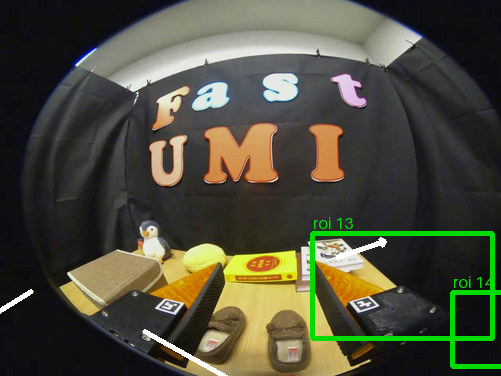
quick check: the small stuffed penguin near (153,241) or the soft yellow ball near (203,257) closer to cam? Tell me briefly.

The soft yellow ball is nearer.

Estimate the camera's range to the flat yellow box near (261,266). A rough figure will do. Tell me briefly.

The depth is 51 cm.

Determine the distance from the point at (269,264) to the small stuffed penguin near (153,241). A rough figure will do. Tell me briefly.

Straight line: 50 cm.

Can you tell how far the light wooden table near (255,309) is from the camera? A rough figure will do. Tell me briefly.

Close to 35 cm.

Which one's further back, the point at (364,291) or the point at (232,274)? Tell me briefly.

The point at (232,274) is further.

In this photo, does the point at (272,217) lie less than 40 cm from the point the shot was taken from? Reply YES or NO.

NO

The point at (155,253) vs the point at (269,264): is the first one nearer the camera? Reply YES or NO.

NO

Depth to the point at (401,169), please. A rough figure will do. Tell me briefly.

It's roughly 62 cm from the lens.

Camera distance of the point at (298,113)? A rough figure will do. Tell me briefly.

73 cm, roughly.

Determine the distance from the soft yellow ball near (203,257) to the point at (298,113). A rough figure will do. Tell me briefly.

approx 82 cm

